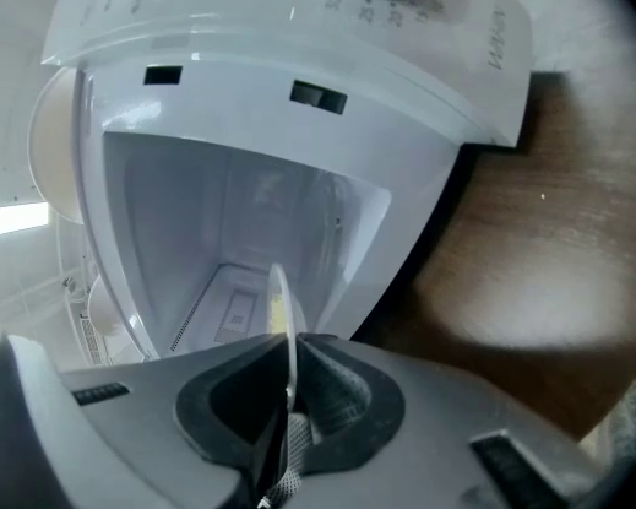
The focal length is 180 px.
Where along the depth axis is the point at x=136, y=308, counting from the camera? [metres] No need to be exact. 0.13 metres
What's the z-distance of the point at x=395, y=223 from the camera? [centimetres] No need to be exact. 10 centimetres
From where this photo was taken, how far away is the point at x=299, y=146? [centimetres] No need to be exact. 8 centimetres
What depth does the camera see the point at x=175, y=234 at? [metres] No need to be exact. 0.18 metres
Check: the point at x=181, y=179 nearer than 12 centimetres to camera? nope
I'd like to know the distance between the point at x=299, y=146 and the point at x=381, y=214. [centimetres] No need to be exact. 6 centimetres
